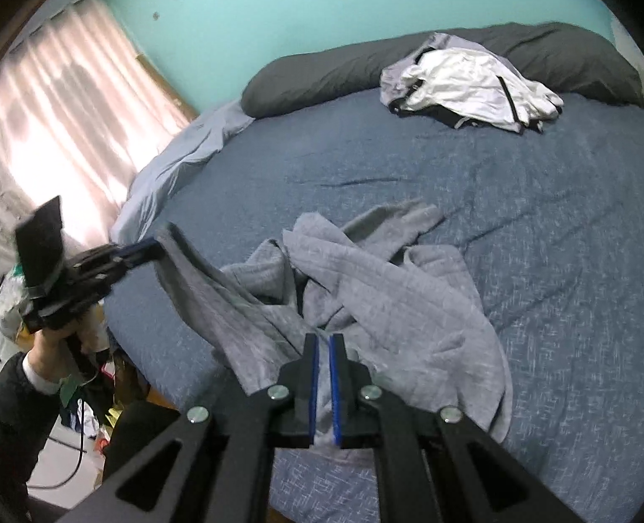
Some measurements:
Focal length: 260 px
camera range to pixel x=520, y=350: 20 centimeters
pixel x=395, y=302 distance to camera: 26 centimeters
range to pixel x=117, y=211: 129 centimeters
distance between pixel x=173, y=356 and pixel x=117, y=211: 148 centimeters
